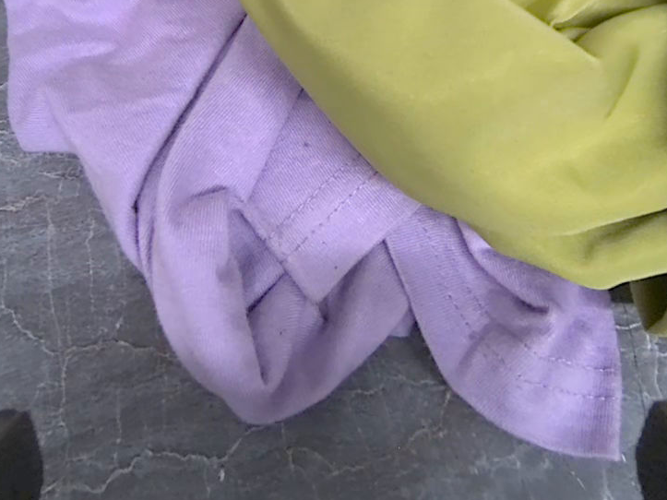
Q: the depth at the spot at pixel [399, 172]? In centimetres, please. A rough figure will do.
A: Roughly 13 centimetres
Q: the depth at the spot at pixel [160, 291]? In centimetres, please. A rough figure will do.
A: Roughly 14 centimetres
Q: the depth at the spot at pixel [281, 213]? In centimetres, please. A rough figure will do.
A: Roughly 15 centimetres
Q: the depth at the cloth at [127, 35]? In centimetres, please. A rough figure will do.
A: Roughly 18 centimetres
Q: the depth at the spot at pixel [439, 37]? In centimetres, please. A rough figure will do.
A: Roughly 11 centimetres
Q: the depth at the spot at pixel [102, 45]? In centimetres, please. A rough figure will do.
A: Roughly 18 centimetres
